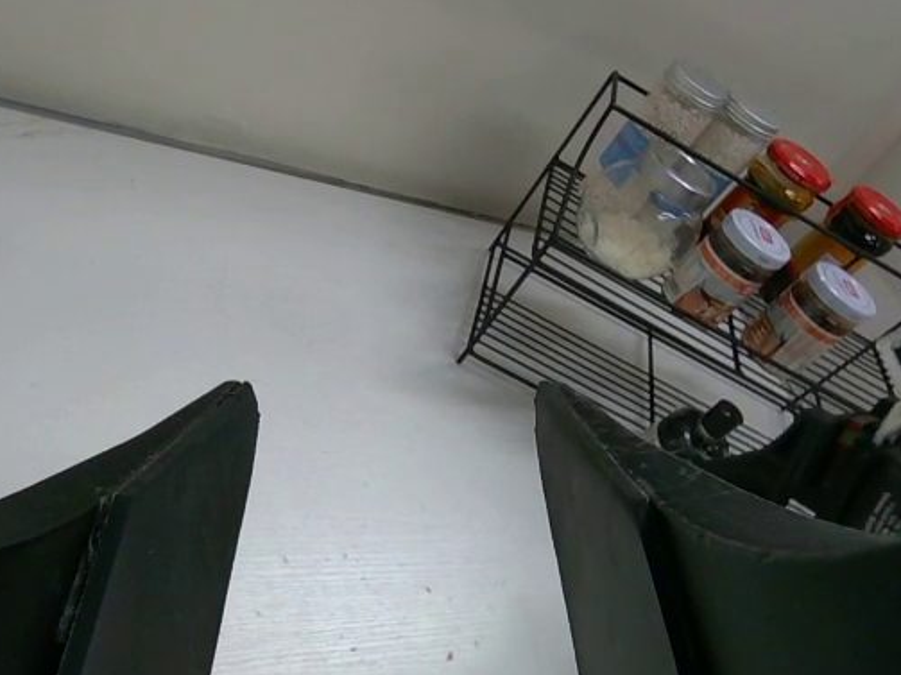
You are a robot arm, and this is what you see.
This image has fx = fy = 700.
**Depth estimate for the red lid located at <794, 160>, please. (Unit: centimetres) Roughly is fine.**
Depth: 62cm.

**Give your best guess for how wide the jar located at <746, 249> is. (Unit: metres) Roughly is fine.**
About 0.06m across.

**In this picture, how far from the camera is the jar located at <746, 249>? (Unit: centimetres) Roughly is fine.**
56cm or so.

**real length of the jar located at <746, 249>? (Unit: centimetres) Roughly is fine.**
It measures roughly 10cm.

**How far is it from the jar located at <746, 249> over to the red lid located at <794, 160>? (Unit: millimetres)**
Just about 129mm.

